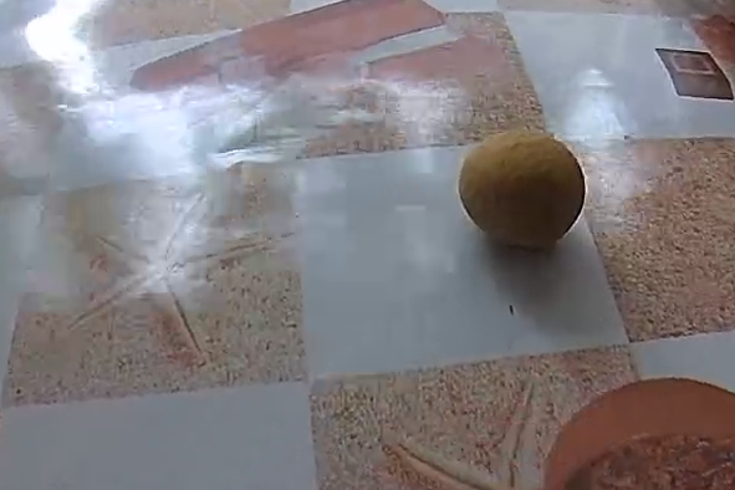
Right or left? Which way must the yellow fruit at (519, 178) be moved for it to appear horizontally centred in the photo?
left

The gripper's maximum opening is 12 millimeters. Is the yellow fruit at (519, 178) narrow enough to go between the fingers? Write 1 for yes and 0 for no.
0

